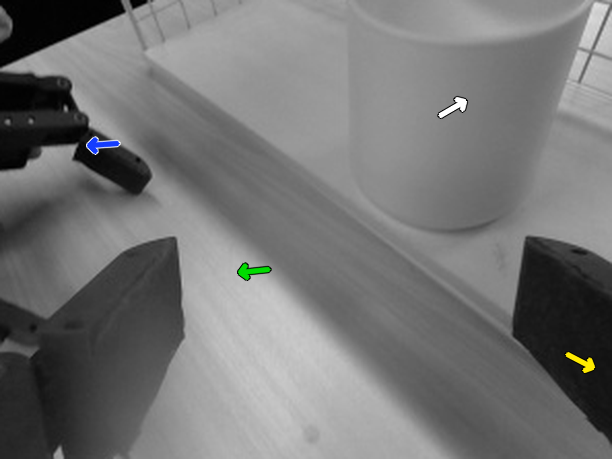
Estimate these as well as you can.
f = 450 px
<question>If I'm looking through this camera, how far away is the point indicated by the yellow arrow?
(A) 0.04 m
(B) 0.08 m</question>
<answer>B</answer>
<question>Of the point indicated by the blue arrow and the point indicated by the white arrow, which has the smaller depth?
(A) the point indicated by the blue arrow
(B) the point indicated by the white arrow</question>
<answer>B</answer>
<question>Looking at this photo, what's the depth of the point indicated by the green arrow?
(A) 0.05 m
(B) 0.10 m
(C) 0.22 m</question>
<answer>C</answer>
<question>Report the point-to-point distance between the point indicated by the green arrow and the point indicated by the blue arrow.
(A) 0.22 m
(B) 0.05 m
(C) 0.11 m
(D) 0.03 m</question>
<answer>C</answer>
